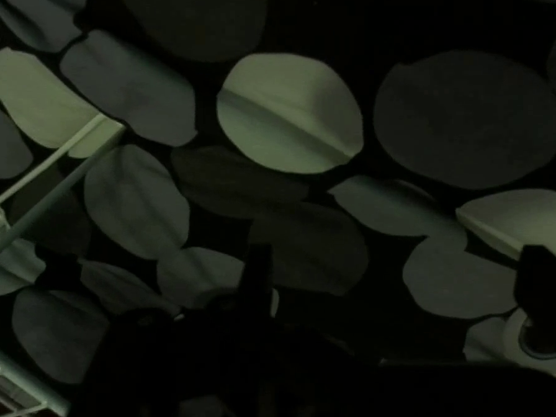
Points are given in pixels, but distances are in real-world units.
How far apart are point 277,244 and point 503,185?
0.15 m

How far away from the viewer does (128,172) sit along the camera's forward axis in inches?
13.14

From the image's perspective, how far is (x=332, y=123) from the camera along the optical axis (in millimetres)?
244

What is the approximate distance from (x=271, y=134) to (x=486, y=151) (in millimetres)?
117

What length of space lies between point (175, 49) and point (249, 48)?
45 millimetres

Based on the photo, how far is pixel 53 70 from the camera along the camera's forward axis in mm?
292

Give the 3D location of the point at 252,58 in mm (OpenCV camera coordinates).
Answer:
(-13, -78, 239)

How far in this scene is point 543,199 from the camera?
0.23m

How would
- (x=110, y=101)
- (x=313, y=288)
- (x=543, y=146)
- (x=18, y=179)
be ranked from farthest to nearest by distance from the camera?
(x=18, y=179) → (x=313, y=288) → (x=110, y=101) → (x=543, y=146)

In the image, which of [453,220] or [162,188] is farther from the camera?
[162,188]

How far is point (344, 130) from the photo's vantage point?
0.802ft

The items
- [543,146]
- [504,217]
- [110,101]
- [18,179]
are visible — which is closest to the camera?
[543,146]

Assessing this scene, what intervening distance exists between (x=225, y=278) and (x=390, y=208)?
0.494ft

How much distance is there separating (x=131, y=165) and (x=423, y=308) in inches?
8.98

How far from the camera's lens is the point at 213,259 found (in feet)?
1.14

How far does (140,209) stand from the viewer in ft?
1.13

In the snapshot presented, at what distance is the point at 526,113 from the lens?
202 mm

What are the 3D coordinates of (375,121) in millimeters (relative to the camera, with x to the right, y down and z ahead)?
(51, -45, 234)

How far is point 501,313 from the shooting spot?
0.29 m

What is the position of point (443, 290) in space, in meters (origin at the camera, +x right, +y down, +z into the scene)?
(0.108, 0.054, 0.292)

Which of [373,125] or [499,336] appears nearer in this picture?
[373,125]

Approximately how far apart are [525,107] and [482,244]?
8.8cm

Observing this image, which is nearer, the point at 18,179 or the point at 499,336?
the point at 499,336
